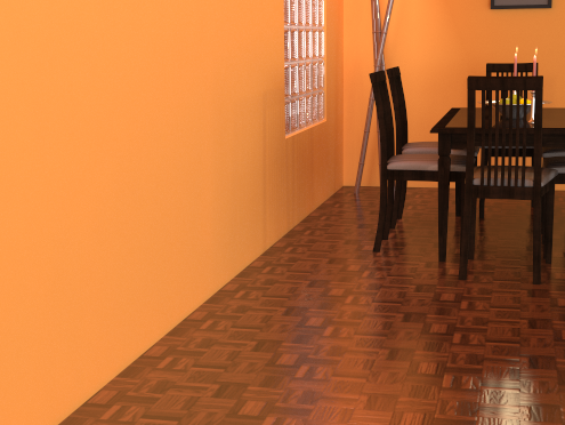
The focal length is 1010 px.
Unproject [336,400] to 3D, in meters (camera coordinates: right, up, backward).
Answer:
(0.14, -0.50, -2.70)

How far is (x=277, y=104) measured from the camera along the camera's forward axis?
15.7 ft

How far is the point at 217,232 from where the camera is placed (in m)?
3.87

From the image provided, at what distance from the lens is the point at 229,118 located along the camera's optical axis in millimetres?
3998

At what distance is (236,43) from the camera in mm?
4066

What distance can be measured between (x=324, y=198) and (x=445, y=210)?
5.77 feet

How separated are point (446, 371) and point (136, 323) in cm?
94

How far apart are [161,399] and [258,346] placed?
0.53m

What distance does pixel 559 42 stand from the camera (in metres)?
6.19

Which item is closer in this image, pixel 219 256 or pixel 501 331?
pixel 501 331

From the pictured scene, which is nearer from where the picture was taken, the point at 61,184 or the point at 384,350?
the point at 61,184

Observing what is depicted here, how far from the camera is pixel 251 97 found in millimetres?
4315

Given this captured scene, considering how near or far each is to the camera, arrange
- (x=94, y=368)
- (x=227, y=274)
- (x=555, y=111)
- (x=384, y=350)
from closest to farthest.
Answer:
1. (x=94, y=368)
2. (x=384, y=350)
3. (x=227, y=274)
4. (x=555, y=111)

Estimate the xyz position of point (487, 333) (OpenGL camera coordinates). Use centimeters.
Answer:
(67, -39, -330)

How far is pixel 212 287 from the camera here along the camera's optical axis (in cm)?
383

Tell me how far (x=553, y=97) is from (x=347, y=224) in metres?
1.82

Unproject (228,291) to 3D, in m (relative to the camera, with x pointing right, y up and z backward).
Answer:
(-0.21, -0.31, -3.88)

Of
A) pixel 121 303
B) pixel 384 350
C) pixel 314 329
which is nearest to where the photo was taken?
pixel 121 303

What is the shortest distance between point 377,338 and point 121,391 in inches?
34.9

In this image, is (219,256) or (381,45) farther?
(381,45)

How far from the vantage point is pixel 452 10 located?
630 cm

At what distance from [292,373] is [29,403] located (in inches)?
32.6

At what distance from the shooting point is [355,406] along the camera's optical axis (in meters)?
2.65
